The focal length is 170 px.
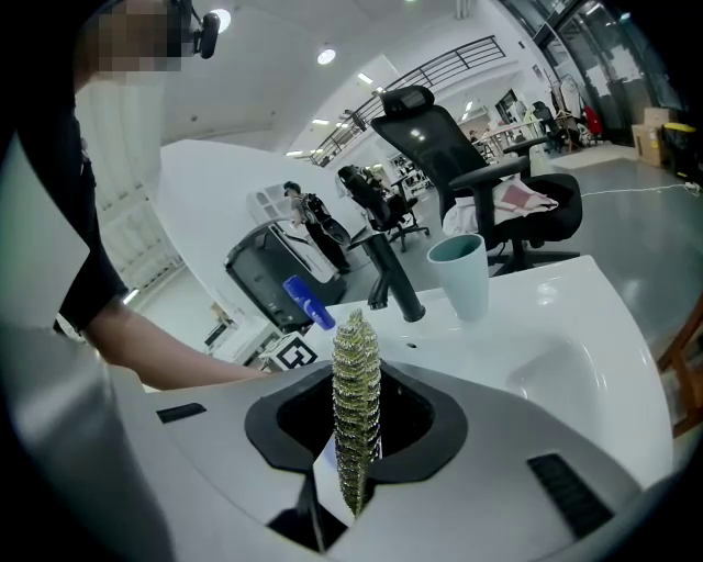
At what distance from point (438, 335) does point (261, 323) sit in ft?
3.001

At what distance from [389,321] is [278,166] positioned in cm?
384.5

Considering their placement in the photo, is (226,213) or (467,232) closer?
(467,232)

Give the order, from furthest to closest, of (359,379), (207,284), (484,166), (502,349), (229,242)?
(229,242) > (207,284) > (484,166) > (502,349) > (359,379)

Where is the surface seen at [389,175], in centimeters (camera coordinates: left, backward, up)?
(-87.4, -450.3, 315.1)

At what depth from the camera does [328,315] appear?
17.82 inches

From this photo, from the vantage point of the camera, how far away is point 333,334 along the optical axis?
43.4cm

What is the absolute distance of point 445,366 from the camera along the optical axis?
0.211 metres

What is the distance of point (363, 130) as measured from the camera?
4123mm

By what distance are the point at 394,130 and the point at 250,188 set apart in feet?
9.186

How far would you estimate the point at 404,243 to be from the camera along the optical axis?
73.08 inches

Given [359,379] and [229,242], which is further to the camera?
[229,242]

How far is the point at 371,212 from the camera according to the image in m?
1.749

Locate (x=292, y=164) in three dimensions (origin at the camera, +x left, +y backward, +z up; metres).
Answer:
(1.500, -3.090, 2.549)

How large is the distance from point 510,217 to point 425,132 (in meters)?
0.522

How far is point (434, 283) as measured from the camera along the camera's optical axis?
3.765ft

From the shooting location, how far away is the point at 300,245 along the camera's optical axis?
59.58 inches

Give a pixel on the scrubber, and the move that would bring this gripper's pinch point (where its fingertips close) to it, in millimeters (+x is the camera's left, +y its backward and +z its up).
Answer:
(356, 384), offset (-5, 38, 4)
